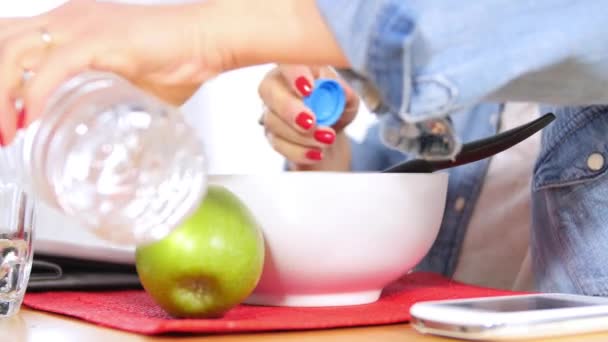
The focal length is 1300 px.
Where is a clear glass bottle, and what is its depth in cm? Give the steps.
Position in the image: (114, 160)
Edge pixels: (42, 118), (196, 206)
Size in pixels = √((196 − 42)² + (206 − 118)²) = 177 px
True size ≈ 10.0 cm
Distance from the camera = focal length × true size / size in pixels = 1300 × 10.0 / 177 = 73.4 cm
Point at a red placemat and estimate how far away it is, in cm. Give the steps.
Position in the image: (252, 317)
Edge pixels: (28, 305), (512, 293)
Size in pixels = √((512 − 28)² + (305 − 293)²) = 484 px
True size ≈ 31.2 cm
Distance from the camera = focal length × true size / size in pixels = 1300 × 31.2 / 484 = 83.8 cm
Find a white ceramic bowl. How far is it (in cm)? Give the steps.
Position in the image: (338, 232)
Edge pixels: (266, 242), (442, 216)
Size in pixels = √((442 − 266)² + (242 − 216)²) = 178 px
True size ≈ 11.7 cm
Distance from the camera = focal length × true size / size in pixels = 1300 × 11.7 / 178 = 85.4 cm
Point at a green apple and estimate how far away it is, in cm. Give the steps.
Position in the image: (205, 259)
Edge pixels: (159, 304), (252, 214)
Size in pixels = √((252 − 159)² + (304 − 214)²) = 129 px
True size ≈ 7.9 cm
Distance from the camera = focal length × true size / size in pixels = 1300 × 7.9 / 129 = 79.6 cm
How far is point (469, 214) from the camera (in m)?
1.210
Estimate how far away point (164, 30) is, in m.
0.752
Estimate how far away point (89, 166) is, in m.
0.726
